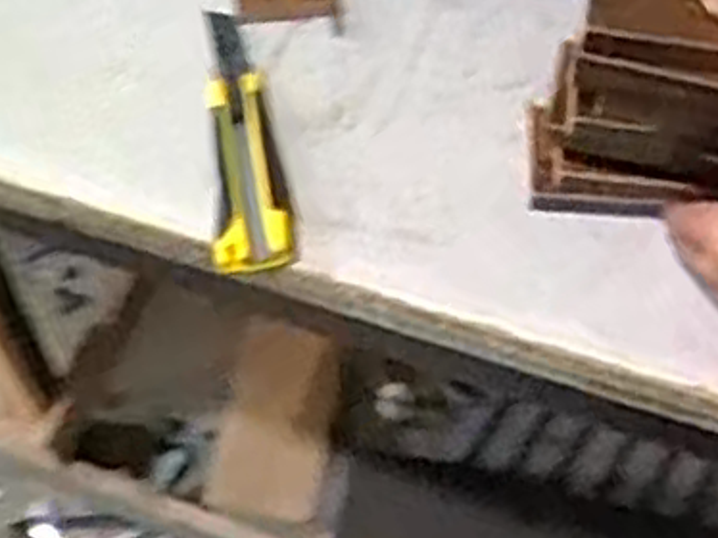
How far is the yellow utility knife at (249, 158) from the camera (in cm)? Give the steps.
Opposite edges: (233, 16), (244, 274)
Physical size parallel to the image plane ≈ 14.4 cm
Apparent size = sqrt((244 - 233)^2 + (274 - 16)^2) = 258 px
Focal length ≈ 1160 px
Depth = focal length * physical size / apparent size = 1160 * 14.4 / 258 = 64.7 cm
